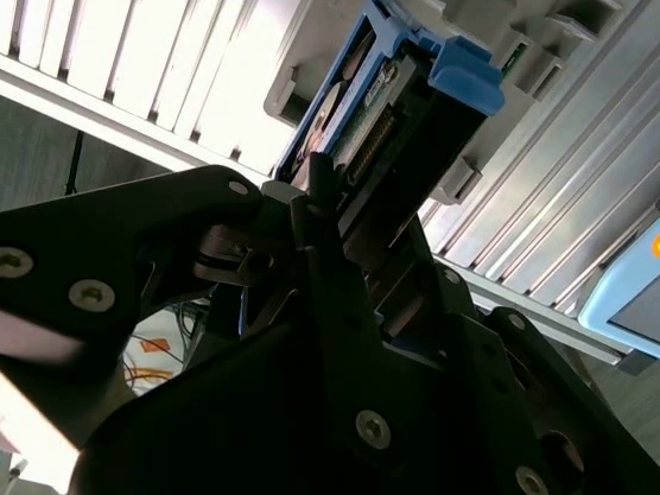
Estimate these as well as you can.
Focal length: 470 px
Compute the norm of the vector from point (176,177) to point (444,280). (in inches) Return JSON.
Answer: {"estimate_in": 3}
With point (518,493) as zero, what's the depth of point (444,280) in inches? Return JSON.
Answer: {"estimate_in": 2}
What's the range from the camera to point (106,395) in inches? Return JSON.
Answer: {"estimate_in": 3}
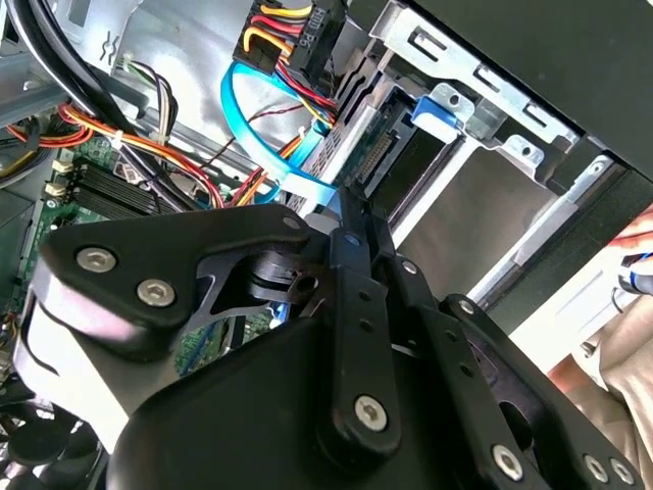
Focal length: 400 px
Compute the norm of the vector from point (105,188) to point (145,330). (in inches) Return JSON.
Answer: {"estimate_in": 11}
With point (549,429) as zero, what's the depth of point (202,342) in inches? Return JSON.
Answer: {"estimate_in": 12}
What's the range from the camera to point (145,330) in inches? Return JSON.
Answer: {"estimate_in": 3}
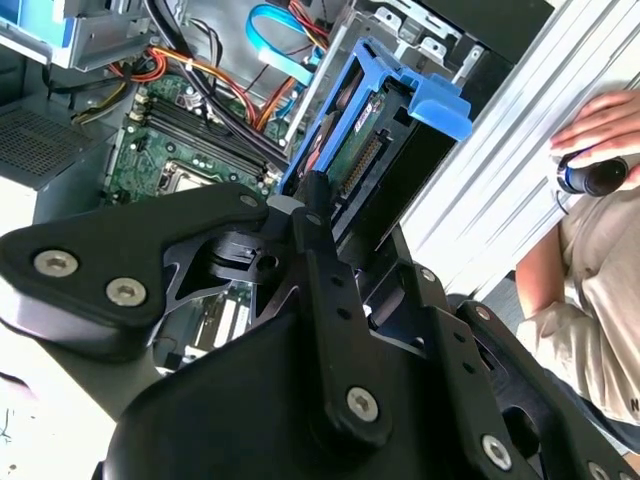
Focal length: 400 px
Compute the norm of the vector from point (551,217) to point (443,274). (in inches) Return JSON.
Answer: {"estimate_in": 6}
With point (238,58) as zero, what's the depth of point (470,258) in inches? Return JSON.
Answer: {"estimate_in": 5}
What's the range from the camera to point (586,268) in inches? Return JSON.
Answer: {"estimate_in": 24}
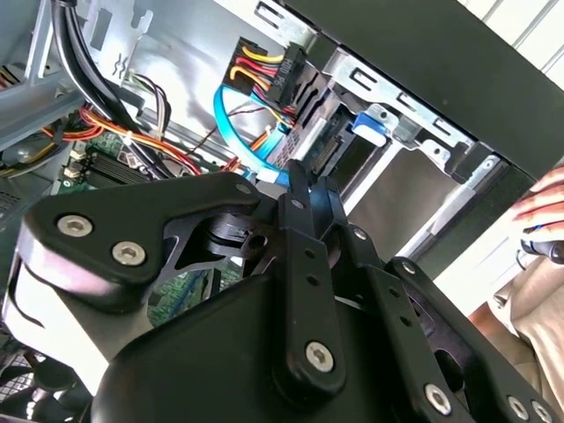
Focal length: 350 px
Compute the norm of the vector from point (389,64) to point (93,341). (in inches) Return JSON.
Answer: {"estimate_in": 5}
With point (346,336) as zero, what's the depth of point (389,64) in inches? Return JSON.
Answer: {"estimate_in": 2}
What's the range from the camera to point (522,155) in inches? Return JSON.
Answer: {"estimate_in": 6}
